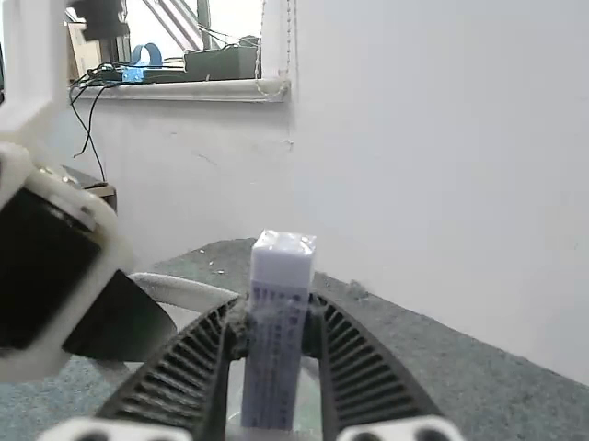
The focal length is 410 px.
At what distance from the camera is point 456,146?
41.0 centimetres

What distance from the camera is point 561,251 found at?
368 millimetres

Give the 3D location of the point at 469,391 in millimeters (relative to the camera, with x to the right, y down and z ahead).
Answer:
(141, 145, 353)

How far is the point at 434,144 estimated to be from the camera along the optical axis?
16.69 inches

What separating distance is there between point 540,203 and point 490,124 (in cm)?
8.4

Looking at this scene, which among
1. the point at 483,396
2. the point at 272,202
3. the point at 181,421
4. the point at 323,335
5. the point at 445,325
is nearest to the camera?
the point at 181,421

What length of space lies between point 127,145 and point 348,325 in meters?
0.862

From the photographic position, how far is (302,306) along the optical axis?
113mm

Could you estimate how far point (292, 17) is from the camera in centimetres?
50.9

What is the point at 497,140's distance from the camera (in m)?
0.383

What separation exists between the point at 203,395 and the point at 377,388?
3.7 cm

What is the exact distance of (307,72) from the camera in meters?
0.510

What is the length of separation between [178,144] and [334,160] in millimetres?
349

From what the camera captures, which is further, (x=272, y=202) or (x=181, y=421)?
(x=272, y=202)

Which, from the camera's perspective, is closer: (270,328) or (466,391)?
(270,328)

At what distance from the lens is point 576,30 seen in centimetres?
32.3

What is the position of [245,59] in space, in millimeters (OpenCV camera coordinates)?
(-82, -230, 590)
